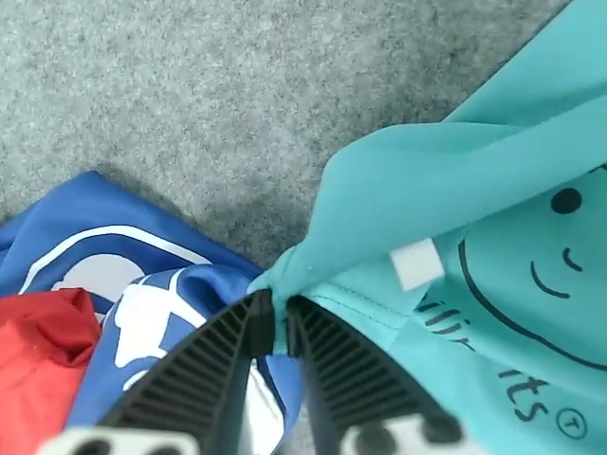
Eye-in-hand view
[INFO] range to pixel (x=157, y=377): 0.091 metres
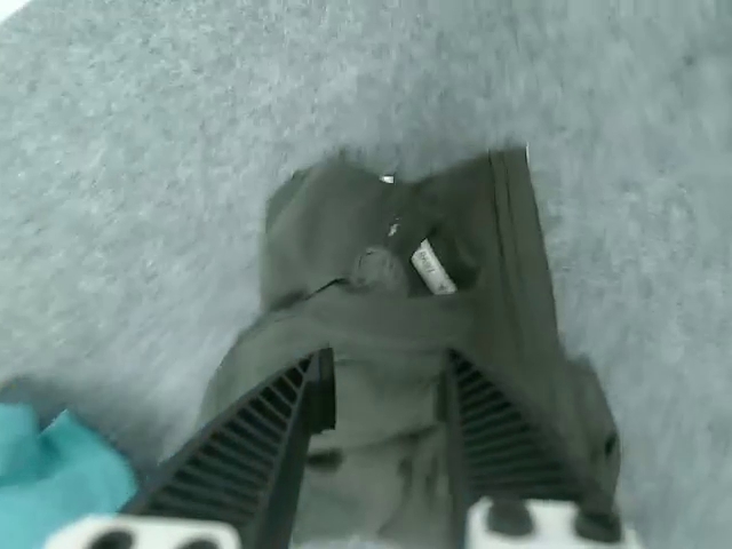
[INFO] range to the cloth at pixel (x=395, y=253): 0.231 metres
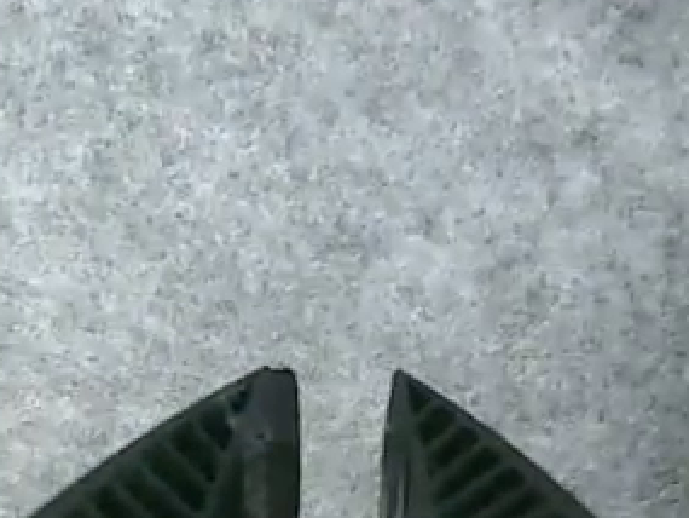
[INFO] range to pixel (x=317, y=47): 0.195 metres
